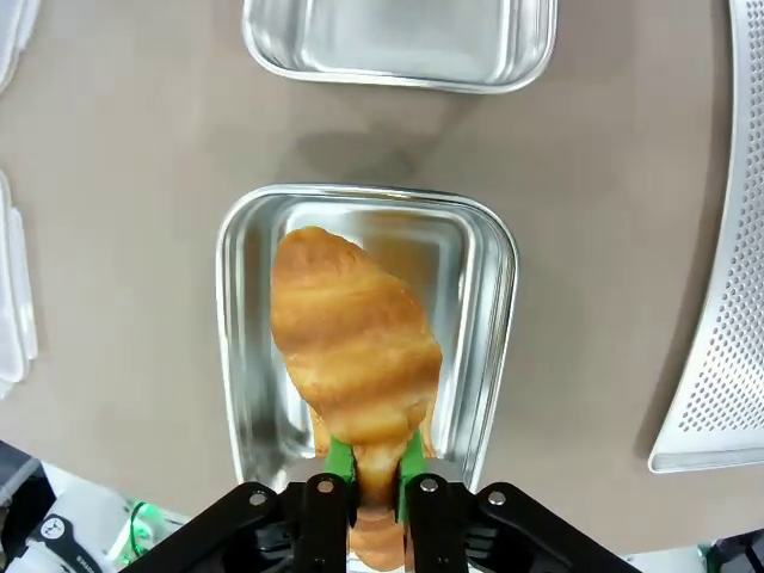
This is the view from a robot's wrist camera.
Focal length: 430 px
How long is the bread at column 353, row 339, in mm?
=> 67
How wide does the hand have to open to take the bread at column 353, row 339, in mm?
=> 41
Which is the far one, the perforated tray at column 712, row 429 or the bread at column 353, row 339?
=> perforated tray
